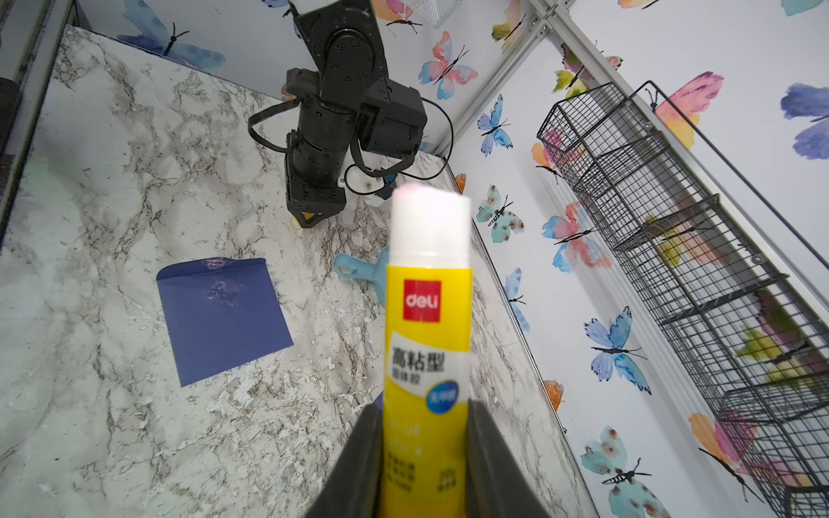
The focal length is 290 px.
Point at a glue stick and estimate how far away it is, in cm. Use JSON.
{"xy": [428, 314], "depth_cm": 6.5}
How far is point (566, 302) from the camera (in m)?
0.609
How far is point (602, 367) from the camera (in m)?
0.554
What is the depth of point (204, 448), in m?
0.268
